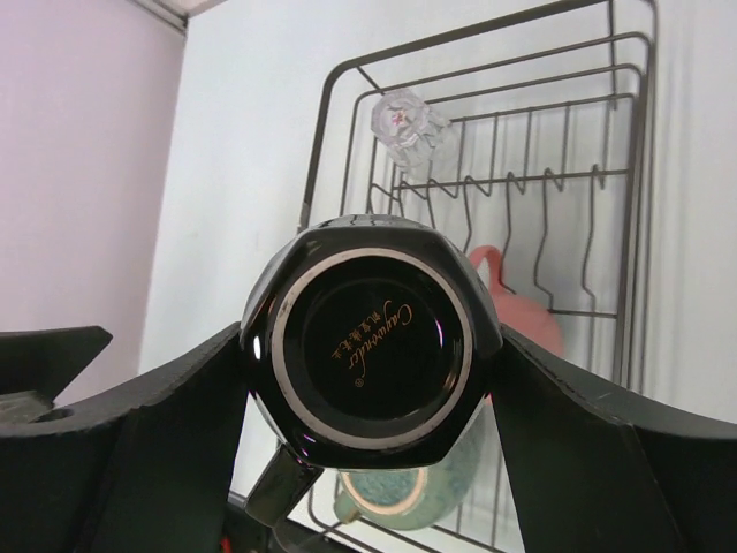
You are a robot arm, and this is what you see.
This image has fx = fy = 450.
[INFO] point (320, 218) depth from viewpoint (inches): 21
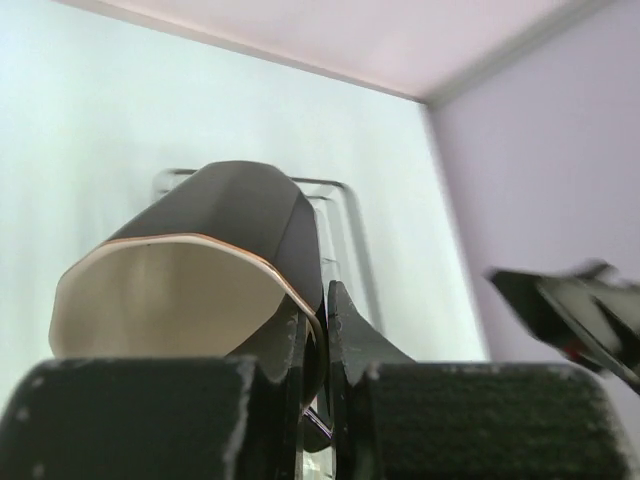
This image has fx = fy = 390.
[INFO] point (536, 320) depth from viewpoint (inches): 14
